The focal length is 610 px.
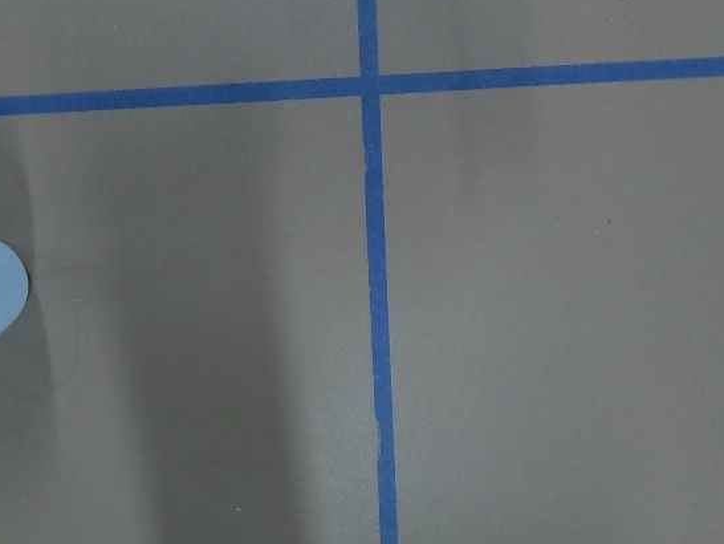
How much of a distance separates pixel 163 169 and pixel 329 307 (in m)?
0.118

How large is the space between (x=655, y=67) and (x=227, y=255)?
25.2 centimetres

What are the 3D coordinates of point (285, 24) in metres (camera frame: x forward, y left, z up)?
(0.322, 0.041, 0.132)

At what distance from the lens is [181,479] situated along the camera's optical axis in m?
0.353

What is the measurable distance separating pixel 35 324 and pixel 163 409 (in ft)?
0.284

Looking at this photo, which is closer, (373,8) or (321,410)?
(373,8)

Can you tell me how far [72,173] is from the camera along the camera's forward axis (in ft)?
1.087

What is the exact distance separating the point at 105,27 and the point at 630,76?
0.282m

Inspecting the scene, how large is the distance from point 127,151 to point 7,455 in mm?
190

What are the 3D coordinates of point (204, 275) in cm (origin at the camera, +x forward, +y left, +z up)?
(33.8, 8.7, -0.2)

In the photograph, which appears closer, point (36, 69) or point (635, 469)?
point (36, 69)

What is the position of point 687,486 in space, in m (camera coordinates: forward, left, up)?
(0.355, -0.185, -0.122)

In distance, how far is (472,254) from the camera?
0.338 metres

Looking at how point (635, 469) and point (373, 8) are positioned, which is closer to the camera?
point (373, 8)

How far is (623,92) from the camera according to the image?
32.7 cm

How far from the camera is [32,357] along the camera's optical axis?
13.53 inches

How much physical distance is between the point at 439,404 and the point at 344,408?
0.054 meters

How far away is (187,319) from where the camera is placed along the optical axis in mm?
342

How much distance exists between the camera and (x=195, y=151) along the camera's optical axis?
0.330m

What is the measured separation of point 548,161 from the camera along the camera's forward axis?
332mm

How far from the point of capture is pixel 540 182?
1.093ft
